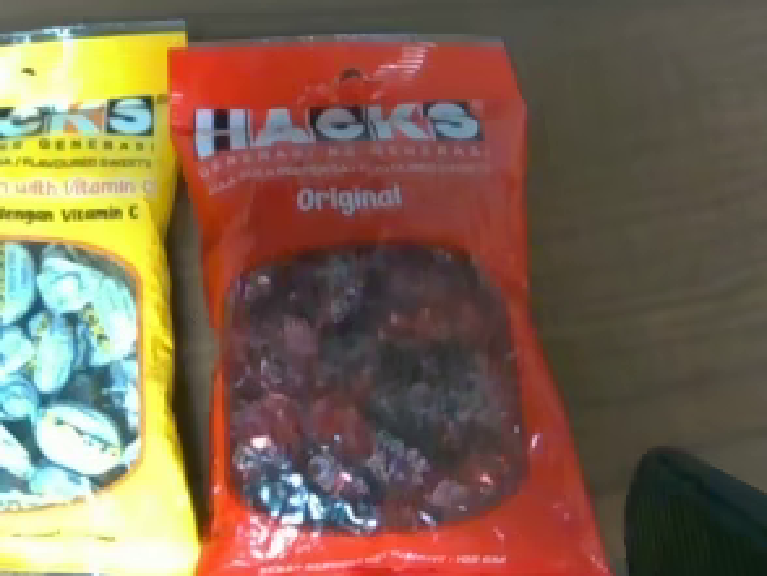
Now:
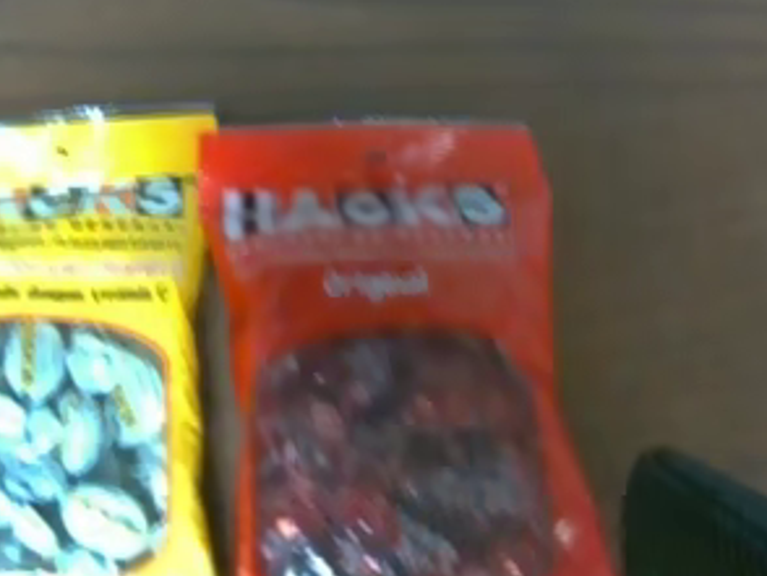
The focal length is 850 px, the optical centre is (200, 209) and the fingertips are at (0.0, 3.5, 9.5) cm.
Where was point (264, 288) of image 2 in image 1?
[236, 204]
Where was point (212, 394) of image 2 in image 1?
[184, 314]
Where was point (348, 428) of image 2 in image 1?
[320, 343]
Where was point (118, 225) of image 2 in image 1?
[87, 144]
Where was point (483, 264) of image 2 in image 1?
[457, 179]
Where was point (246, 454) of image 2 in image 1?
[219, 371]
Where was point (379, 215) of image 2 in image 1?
[352, 130]
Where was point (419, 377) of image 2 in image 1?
[392, 291]
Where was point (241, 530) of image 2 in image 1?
[214, 446]
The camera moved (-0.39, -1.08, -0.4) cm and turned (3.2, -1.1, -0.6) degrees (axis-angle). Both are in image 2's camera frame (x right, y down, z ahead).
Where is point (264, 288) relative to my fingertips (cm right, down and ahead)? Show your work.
In image 1: (236, 204)
Lens distortion: small
With the camera's turn undone = (236, 204) rotated by (-3.2, 1.1, 0.6) degrees = (252, 252)
Shift in y = 252 - 288 = -36 px
Pixels from centre = 252 - 209 = 43 px
Depth = (focal length * move down - pixels from centre * move ahead) / shift = (850 * (-1.08) - 43 * (-0.4)) / (-36) = (-918 - (-17.2)) / (-36) = -900.8 / (-36) = 25.0 cm
Right of the camera = (x - centre x) * depth / focal length = (264 - 200) * 25.0 / 850 = 1.9 cm
Down from the camera = (y - centre y) * depth / focal length = (288 - 209) * 25.0 / 850 = 2.3 cm
From the fingertips = (right, down, depth) - fingertips = (1.9, 2.3, 25.0) - (0.0, 3.5, 9.5) = (1.9, -1.2, 15.5) cm
Between the fingers? no
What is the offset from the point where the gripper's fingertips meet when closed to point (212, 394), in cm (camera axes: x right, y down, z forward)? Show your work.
In image 1: (184, 314)
Lens distortion: small
With the camera's turn undone = (184, 314) rotated by (-3.2, 1.1, 0.6) degrees = (199, 362)
Shift in y = 362 - 394 = -32 px
Pixels from centre = 362 - 209 = 153 px
Depth = (focal length * move down - pixels from centre * move ahead) / shift = (850 * (-1.08) - 153 * (-0.4)) / (-32) = (-918 - (-61.2)) / (-32) = -856.8 / (-32) = 26.8 cm
Right of the camera = (x - centre x) * depth / focal length = (212 - 200) * 26.8 / 850 = 0.4 cm
Down from the camera = (y - centre y) * depth / focal length = (394 - 209) * 26.8 / 850 = 5.8 cm
From the fingertips = (right, down, depth) - fingertips = (0.4, 5.8, 26.8) - (0.0, 3.5, 9.5) = (0.4, 2.3, 17.3) cm
Between the fingers? no
